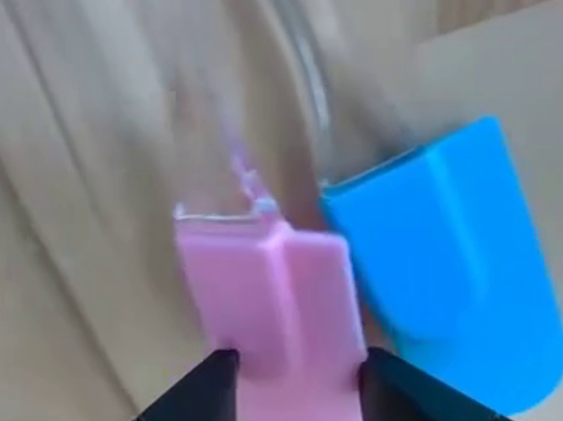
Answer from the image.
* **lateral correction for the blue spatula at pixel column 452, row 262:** right
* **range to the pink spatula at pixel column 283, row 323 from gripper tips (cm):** 1.5
